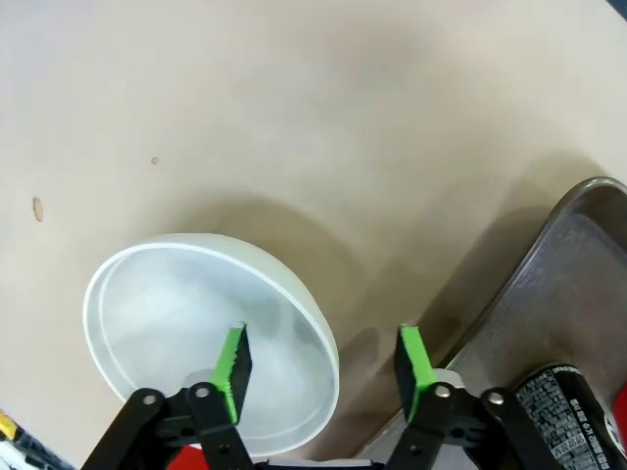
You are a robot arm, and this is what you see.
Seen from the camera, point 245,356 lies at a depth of 0.131m.
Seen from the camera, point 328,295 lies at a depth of 0.163m.
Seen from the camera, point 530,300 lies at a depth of 0.150m.
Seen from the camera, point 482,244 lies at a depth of 0.144m.
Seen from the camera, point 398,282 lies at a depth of 0.156m.
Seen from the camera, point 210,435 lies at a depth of 0.079m.
